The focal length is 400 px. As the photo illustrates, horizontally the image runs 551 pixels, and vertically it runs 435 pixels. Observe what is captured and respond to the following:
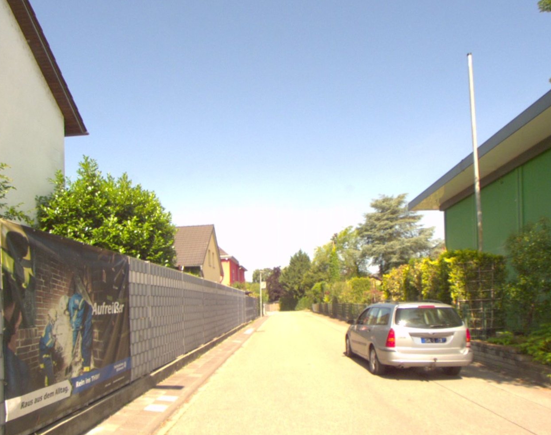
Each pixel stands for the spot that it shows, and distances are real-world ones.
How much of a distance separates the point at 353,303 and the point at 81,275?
2408 cm

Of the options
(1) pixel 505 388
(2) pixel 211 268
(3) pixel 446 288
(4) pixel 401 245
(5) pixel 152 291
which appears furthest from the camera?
(4) pixel 401 245

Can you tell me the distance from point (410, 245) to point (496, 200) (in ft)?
147

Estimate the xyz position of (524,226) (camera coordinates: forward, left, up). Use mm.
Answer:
(13486, -7679, -427)

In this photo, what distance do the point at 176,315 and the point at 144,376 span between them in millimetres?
2470

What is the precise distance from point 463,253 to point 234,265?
30.4 metres

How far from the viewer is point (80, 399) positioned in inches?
170

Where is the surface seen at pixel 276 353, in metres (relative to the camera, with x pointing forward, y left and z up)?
(13.87, 0.00, -4.87)

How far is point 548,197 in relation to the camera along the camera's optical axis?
12.5m

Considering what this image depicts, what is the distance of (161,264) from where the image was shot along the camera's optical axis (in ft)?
39.9

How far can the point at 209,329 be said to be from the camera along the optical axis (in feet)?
42.1

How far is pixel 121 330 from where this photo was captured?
5.73 meters

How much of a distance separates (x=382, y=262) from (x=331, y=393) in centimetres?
5593

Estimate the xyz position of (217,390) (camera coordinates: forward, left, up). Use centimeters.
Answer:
(728, 116, -335)

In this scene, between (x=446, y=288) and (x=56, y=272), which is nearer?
(x=56, y=272)

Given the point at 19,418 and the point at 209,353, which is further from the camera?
the point at 209,353

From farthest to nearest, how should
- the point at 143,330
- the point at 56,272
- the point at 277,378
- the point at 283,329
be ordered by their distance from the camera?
the point at 283,329, the point at 277,378, the point at 143,330, the point at 56,272

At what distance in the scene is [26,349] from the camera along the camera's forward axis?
3.55m

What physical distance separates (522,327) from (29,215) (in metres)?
12.6

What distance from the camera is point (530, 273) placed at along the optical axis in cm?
946

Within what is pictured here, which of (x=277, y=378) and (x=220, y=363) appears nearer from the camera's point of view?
(x=277, y=378)

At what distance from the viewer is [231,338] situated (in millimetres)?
17511

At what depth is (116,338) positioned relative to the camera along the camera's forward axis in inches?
220
